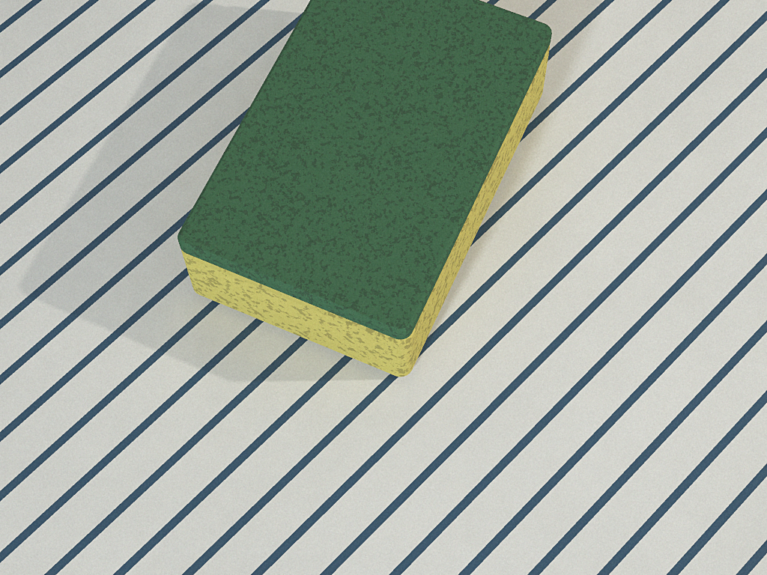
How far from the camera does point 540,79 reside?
1.448 ft

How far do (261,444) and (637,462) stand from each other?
10.6 centimetres

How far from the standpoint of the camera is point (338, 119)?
41.6 cm

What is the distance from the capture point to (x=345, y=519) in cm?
40.3

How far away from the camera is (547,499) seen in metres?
0.41

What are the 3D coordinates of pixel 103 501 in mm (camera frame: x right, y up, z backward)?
(-78, -59, -406)

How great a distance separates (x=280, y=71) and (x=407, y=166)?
48 millimetres

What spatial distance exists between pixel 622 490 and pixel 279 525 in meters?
0.10

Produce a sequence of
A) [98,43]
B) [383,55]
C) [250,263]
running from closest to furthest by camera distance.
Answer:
[250,263] → [383,55] → [98,43]

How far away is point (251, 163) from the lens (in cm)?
41.1

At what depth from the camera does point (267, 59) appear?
18.36 inches

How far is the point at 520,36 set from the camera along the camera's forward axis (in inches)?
16.82

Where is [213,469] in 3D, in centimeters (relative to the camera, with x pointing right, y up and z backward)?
(-4.8, -5.1, -41.0)

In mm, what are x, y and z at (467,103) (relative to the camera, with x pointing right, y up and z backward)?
(24, 53, -418)

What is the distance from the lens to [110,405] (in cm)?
41.8

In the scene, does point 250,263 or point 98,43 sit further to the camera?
point 98,43

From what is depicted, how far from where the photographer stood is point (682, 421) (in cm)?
41.4

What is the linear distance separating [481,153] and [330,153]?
0.04m

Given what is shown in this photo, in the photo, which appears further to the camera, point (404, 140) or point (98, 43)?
point (98, 43)

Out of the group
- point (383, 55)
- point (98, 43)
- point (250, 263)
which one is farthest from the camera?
point (98, 43)

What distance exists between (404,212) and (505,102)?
0.05 m
